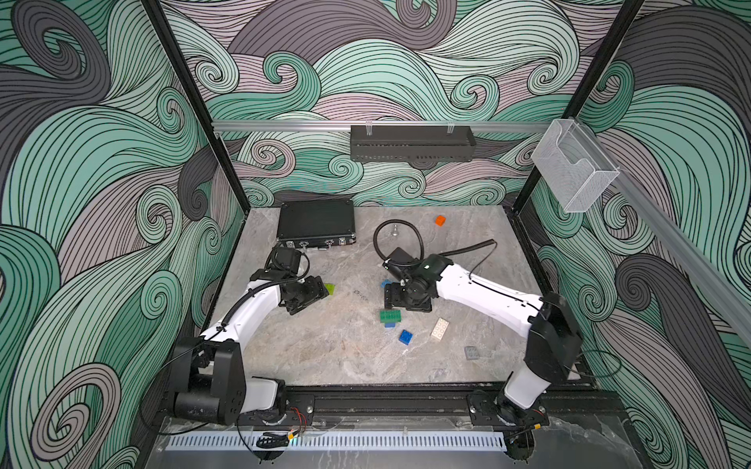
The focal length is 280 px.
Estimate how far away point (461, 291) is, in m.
0.539
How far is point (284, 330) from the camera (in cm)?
89.4
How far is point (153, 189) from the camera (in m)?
0.742
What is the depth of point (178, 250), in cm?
84.4
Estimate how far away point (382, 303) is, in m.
0.956
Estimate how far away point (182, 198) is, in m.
0.857
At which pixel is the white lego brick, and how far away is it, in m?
(441, 326), 0.884 m
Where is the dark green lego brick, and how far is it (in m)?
(386, 316), 0.866 m
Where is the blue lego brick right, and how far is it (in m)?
(405, 337), 0.861 m
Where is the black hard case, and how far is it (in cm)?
(336, 224), 110.5 cm
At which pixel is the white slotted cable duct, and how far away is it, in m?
(179, 441), 0.709 m
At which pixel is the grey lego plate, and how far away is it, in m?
(471, 352), 0.831 m
